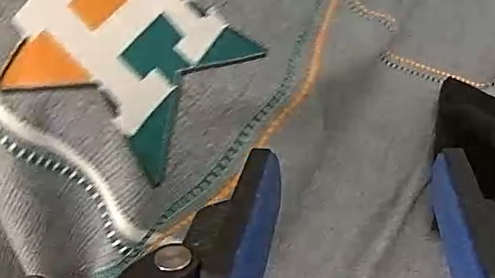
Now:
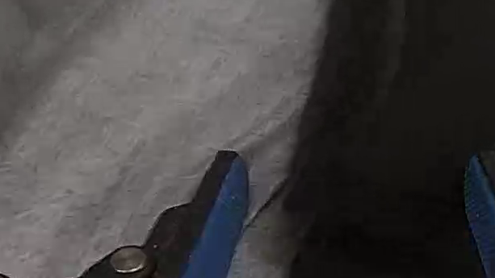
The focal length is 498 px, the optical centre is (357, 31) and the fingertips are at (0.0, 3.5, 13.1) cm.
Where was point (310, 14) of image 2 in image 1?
[422, 117]
